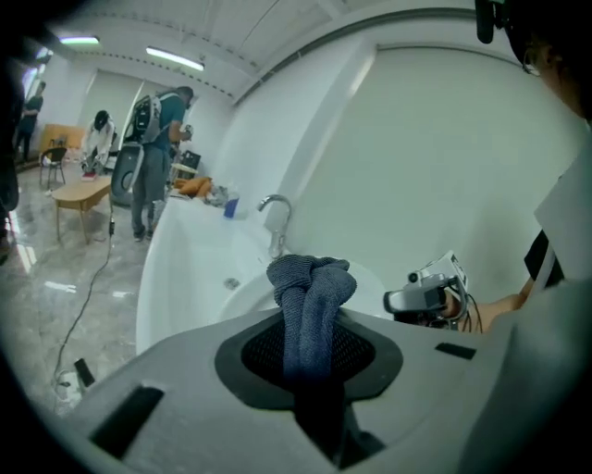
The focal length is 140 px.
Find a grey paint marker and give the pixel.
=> The camera can't see the grey paint marker from here.
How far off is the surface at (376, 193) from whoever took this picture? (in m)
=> 0.565 meters.
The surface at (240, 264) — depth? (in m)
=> 0.632 meters.
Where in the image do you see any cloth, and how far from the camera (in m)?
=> (312, 295), 0.085 meters
